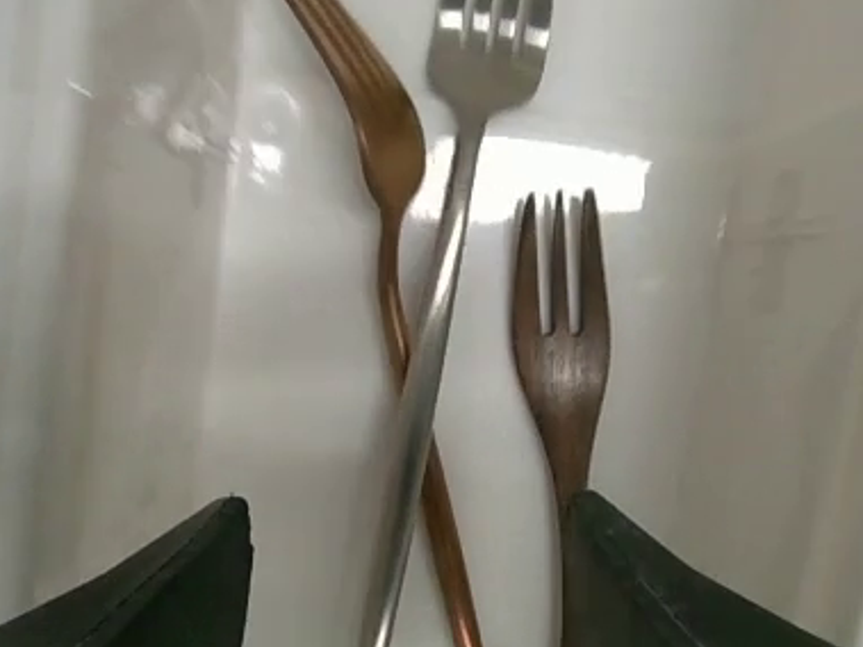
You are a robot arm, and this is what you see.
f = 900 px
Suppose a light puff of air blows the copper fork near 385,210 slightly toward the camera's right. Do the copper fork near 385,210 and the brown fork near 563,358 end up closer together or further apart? closer together
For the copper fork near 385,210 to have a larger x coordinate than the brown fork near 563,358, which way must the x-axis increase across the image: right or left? left
